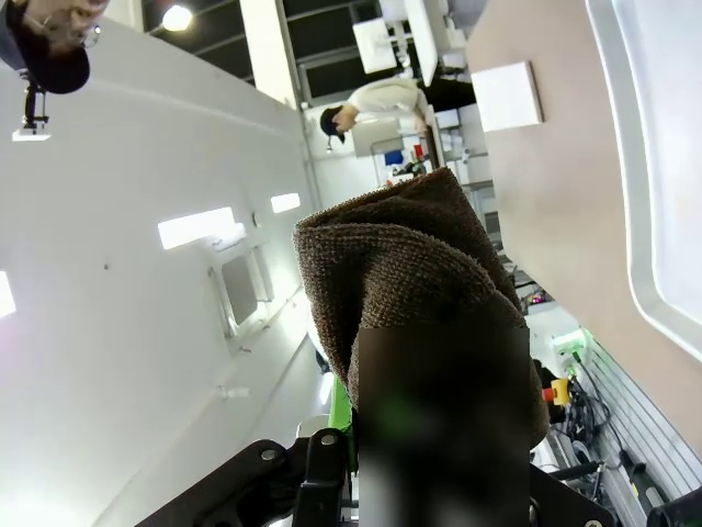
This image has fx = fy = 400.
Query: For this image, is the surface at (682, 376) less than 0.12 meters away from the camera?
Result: No.
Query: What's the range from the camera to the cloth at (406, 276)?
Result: 0.11 meters.
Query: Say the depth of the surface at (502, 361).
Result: 0.10 meters.
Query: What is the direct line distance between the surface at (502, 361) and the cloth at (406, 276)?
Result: 0.04 meters.
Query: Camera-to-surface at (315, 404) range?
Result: 4.40 meters.
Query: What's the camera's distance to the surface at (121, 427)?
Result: 1.70 meters.
